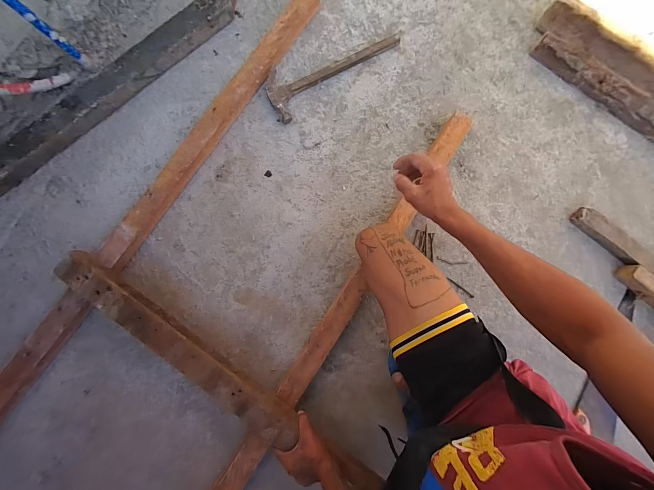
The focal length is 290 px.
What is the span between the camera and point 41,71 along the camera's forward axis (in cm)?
69.4

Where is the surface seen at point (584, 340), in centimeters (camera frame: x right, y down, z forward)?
(27.2, 10.1, 30.2)

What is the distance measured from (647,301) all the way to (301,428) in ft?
2.81

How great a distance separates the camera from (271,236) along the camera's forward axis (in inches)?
27.51

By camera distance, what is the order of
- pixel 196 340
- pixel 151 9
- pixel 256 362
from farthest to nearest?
pixel 151 9
pixel 256 362
pixel 196 340

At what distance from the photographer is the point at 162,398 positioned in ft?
2.25

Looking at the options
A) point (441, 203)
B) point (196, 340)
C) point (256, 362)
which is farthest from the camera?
point (256, 362)

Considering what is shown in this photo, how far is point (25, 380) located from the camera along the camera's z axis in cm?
64.2

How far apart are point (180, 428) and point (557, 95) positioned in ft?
4.08

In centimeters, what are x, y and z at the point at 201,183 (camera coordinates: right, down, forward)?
(-31.3, -15.2, 71.3)

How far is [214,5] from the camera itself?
2.286 feet

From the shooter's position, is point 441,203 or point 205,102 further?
point 205,102

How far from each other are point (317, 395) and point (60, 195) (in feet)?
2.72

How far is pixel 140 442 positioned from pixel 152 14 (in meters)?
1.08

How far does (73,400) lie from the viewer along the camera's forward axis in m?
0.67

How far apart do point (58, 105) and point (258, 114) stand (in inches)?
18.68

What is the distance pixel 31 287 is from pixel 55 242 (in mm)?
123

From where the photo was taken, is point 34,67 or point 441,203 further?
point 34,67

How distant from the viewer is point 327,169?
709 millimetres

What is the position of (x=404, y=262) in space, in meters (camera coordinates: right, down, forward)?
(0.138, 0.031, 0.508)

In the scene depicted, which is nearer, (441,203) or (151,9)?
(441,203)

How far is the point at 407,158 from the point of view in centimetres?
45.9

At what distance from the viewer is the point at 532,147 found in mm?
720
